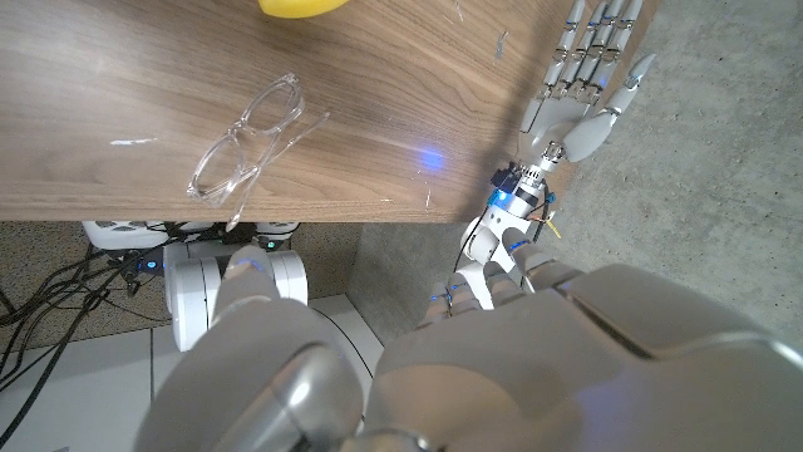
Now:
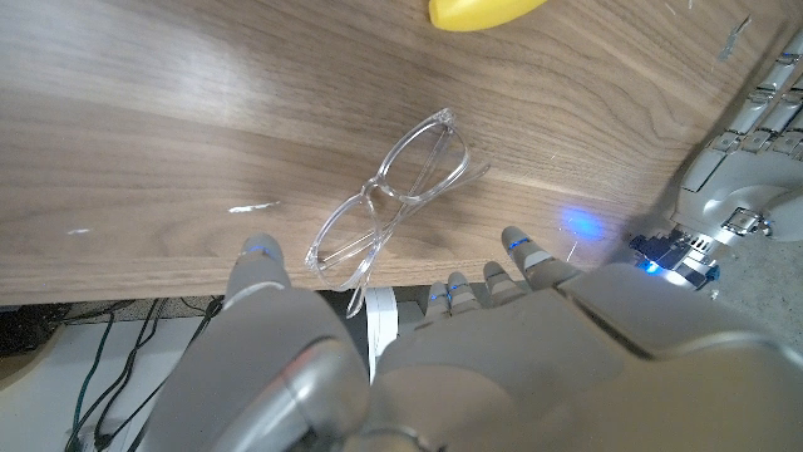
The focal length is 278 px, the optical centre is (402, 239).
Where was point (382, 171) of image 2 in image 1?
[243, 118]
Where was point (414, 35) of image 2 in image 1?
[253, 18]
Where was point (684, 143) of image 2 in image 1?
[491, 116]
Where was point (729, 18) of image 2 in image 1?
[493, 30]
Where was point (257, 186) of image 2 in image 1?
[135, 124]
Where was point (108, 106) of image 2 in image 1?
out of view
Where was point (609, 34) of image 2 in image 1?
[407, 32]
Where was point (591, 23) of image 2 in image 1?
[391, 23]
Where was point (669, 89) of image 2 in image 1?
[466, 75]
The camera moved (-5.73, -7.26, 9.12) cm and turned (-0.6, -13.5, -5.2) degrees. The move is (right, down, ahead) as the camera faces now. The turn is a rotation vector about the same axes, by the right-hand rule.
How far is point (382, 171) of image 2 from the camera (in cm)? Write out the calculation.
Match in image 1: (243, 118)
Lens distortion: small, but non-square pixels can throw off triangulation
Estimated depth ≈ 19.2 cm
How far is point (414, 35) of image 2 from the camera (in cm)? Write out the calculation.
Match in image 1: (253, 18)
Lens distortion: small, but non-square pixels can throw off triangulation
Estimated depth ≈ 15.9 cm
